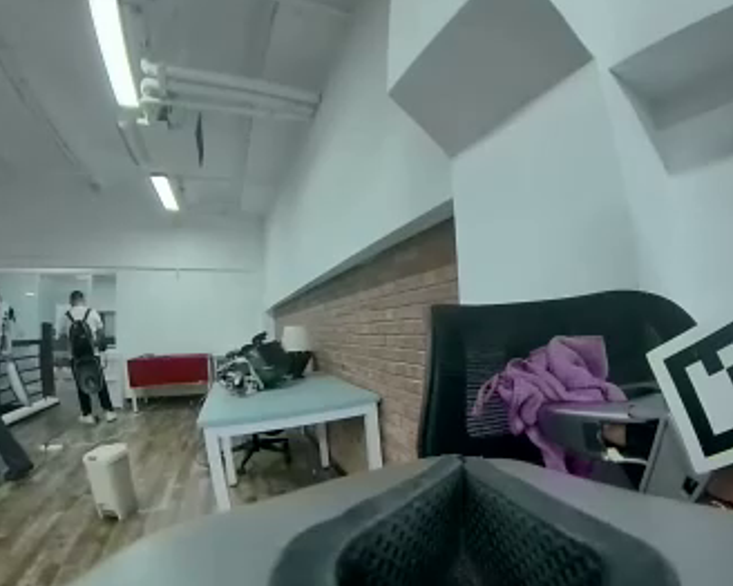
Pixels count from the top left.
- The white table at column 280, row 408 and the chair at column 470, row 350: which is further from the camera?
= white table
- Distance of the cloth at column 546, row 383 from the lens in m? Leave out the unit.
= 0.229
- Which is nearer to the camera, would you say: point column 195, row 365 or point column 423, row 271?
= point column 423, row 271
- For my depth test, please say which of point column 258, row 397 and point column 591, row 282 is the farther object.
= point column 258, row 397
